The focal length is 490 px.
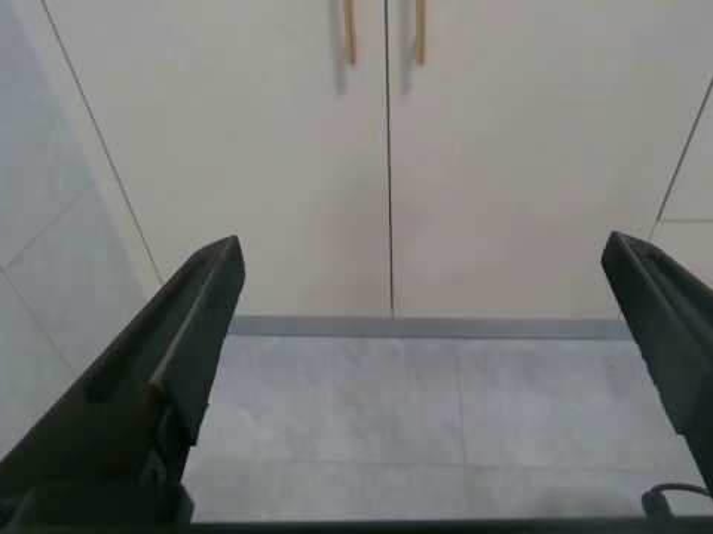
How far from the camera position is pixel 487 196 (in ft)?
2.400

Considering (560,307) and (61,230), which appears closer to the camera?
(61,230)

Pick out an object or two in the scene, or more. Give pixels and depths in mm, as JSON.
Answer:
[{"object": "double cabinet doors", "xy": [385, 149], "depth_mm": 693}]

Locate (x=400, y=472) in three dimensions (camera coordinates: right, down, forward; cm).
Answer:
(7.5, 34.6, 80.2)

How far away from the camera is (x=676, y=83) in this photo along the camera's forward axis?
0.601m

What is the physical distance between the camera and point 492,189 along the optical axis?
2.372ft

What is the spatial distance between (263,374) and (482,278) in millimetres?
461

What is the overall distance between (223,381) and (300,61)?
2.030ft

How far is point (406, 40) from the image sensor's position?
0.596 metres

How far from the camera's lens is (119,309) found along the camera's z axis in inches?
31.99

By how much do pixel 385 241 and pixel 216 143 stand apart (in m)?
0.297

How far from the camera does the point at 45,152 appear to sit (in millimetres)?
641

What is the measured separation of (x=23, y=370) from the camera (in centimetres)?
60.8

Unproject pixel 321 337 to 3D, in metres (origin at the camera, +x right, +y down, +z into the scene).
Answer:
(-0.069, 0.146, 1.010)

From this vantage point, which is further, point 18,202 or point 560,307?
point 560,307

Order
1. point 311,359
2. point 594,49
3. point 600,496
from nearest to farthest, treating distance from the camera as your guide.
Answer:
1. point 594,49
2. point 600,496
3. point 311,359

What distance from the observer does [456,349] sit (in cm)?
96.9

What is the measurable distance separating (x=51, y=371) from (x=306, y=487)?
0.414 meters
